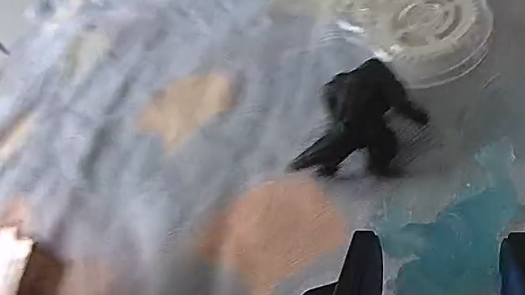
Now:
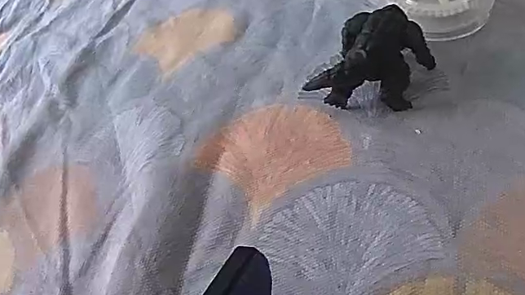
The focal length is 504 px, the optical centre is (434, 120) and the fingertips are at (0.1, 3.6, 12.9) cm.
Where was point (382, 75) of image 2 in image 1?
[368, 143]
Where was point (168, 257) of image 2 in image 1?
out of view
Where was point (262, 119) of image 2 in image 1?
[257, 200]
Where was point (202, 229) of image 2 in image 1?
out of view
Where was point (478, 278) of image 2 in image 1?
out of view
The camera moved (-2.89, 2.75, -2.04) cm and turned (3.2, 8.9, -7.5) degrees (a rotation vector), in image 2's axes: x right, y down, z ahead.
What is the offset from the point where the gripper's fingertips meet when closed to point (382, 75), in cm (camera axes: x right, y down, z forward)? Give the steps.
In image 1: (368, 143)
Lens distortion: small
Corrected for the turn = (368, 143) rotated by (-3.2, -8.9, 7.5) degrees = (281, 158)
Disparity in x = 281 - 382 = -101 px
Pixels from centre = 281 - 434 = -153 px
Depth = (focal length * move right - pixels from centre * move ahead) / disparity = (504 * (-2.89) - (-153) * (-2.04)) / (-101) = (-1456.56 - 312.12) / (-101) = -1768.68 / (-101) = 17.5 cm
Right of the camera = (x - centre x) * depth / focal length = (382 - 434) * 17.5 / 504 = -1.8 cm
Down from the camera = (y - centre y) * depth / focal length = (75 - 120) * 17.5 / 504 = -1.6 cm
From the fingertips = (right, down, depth) - fingertips = (-1.8, -1.6, 17.5) - (0.1, 3.6, 12.9) = (-1.9, -5.2, 4.6) cm
Between the fingers? no
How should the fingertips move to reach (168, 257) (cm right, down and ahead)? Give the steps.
In image 1: out of view, so can't triangulate
Estimated depth: about 14.1 cm
Right of the camera: about -8.5 cm
Down from the camera: about 4.4 cm
From the fingertips = (right, down, depth) - fingertips = (-8.5, 4.4, 14.1) - (0.1, 3.6, 12.9) = (-8.6, 0.8, 1.2) cm
Between the fingers? no
